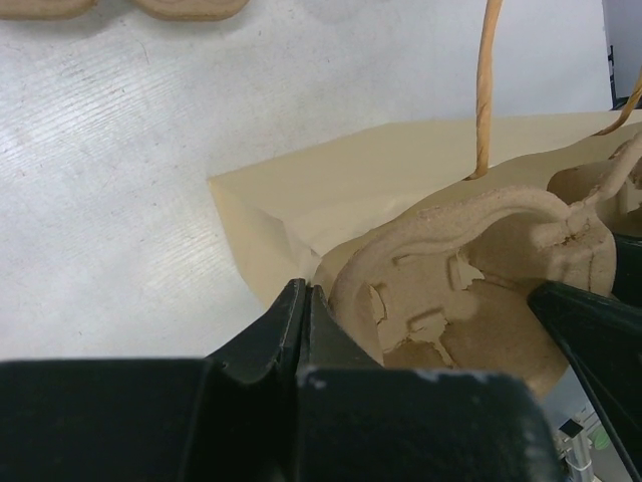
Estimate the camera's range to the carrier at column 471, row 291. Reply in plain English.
Somewhere near 0.189 m.
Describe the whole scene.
A black gripper holds a brown moulded item with rounded hollows at the opening of a beige bag with twisted handles. The bag is on a pale, smooth surface, and the edges of more brown items show at the top left.
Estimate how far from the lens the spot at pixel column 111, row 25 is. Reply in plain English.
Looks like 0.321 m.
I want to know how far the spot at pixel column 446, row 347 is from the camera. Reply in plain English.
Approximately 0.193 m.
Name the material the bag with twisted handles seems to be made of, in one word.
Paper
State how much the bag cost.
The photo doesn't show the bag's price, so I can't tell.
